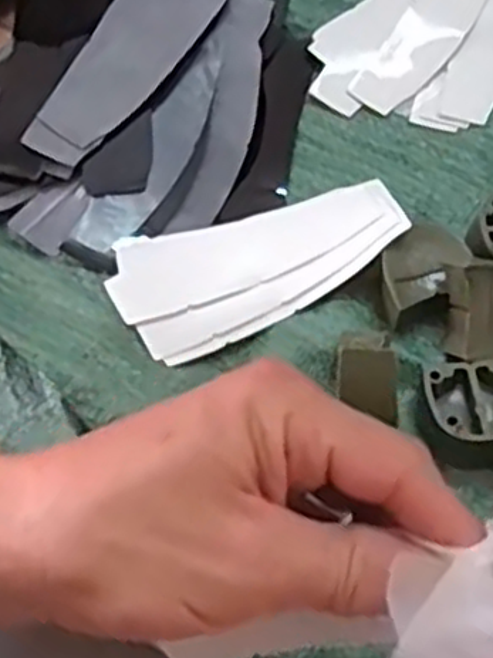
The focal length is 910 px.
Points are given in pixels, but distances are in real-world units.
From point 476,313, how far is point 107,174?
0.623ft

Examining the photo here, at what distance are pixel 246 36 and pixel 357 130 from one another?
0.254ft

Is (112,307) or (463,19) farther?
(463,19)

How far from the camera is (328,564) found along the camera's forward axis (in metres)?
0.24

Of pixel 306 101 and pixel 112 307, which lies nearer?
pixel 112 307

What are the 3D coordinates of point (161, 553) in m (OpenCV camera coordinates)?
(-0.021, 0.055, 0.227)

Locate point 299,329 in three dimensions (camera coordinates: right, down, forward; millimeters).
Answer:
(25, 0, 426)

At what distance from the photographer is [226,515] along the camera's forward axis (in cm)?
23.1

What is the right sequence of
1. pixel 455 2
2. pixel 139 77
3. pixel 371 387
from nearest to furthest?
pixel 371 387
pixel 139 77
pixel 455 2

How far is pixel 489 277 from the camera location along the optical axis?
397 millimetres

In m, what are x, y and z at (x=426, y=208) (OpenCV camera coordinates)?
(0.092, -0.061, 0.455)

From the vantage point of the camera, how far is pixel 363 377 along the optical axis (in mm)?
374

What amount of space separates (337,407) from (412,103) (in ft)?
0.95

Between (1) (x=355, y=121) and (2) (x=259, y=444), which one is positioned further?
(1) (x=355, y=121)

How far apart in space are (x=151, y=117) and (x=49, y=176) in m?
0.06

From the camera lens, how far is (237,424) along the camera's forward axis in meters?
0.24

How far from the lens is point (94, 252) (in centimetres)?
43.1

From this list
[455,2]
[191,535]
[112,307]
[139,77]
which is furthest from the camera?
[455,2]

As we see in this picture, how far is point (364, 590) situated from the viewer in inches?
9.46

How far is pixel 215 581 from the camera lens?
227 mm

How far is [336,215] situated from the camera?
0.45m

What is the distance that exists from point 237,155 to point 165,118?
40 mm

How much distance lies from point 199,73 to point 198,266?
105 mm
